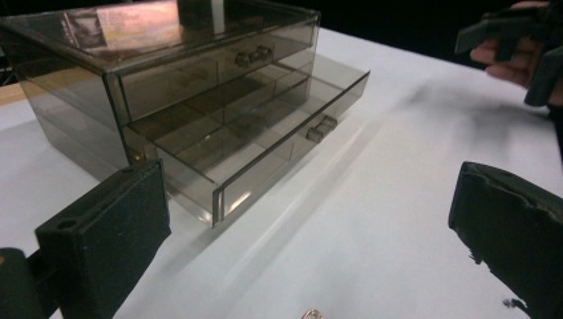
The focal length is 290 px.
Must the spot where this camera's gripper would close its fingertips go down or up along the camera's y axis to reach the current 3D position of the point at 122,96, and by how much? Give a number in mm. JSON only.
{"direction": "up", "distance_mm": 42}

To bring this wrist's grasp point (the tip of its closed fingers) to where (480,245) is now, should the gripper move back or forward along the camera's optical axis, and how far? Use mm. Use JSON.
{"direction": "back", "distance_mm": 40}

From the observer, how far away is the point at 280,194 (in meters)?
0.23

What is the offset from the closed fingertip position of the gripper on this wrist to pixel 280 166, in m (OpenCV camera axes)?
(-0.010, -0.002, 0.093)

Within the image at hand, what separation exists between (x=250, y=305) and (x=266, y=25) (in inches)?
8.17

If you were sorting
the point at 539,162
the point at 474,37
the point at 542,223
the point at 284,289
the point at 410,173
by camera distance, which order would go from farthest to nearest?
the point at 474,37
the point at 539,162
the point at 410,173
the point at 284,289
the point at 542,223

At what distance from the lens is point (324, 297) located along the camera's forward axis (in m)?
0.17

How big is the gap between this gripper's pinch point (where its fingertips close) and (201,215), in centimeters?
7.9

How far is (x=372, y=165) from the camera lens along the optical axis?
277 millimetres

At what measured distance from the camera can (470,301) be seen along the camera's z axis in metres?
0.18

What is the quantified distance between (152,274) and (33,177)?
0.14 meters

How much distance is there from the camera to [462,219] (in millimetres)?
77

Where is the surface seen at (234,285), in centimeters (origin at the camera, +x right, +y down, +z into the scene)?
(-2.8, 7.5, 17.3)

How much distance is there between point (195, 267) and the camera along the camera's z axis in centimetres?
17.9

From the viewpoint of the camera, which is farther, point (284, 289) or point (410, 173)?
point (410, 173)

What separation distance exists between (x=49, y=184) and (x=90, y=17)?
0.13m

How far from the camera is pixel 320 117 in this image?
0.23 meters

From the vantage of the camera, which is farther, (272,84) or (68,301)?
(272,84)

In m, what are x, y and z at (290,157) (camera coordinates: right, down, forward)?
(0.006, -0.002, 0.212)

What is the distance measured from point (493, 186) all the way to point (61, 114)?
0.817 feet

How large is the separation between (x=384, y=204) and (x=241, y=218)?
0.12 metres

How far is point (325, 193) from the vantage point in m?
0.24

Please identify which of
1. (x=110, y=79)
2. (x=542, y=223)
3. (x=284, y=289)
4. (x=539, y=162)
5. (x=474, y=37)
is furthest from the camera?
(x=474, y=37)

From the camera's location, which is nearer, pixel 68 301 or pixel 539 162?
pixel 68 301

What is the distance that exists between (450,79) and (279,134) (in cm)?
35.5

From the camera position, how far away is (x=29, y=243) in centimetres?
18.1

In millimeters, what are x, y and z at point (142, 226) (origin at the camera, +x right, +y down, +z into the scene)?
(-37, 18, 77)
